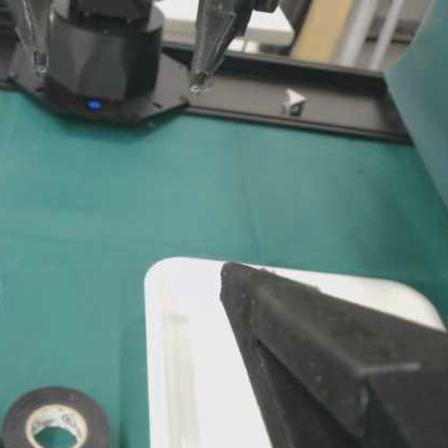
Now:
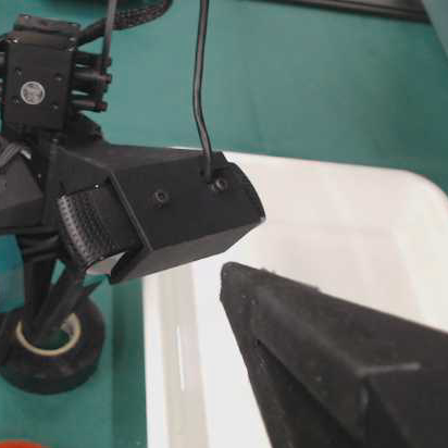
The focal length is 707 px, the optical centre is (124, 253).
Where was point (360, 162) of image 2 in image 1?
[351, 273]
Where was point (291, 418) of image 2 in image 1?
on the gripper
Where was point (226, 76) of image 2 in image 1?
[225, 193]
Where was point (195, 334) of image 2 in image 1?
[196, 433]
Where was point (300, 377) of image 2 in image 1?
on the gripper
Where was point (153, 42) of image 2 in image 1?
[158, 162]
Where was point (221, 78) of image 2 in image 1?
[220, 195]
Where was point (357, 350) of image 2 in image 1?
on the gripper
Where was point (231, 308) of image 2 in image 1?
on the gripper
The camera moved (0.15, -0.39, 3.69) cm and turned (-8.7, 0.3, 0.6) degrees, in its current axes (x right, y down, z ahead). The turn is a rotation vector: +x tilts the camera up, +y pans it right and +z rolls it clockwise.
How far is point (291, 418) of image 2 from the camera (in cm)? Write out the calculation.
In image 1: it moves with the camera, so can't triangulate
Depth ≈ 12.2 cm
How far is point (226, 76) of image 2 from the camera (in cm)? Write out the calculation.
In image 1: (225, 193)
Lens distortion: small
Without the rotation = (225, 193) rotated by (8.7, -0.3, -0.6) degrees = (222, 82)
Disparity in y = 82 - 76 = 6 px, too small to triangulate
Depth ≈ 62.3 cm
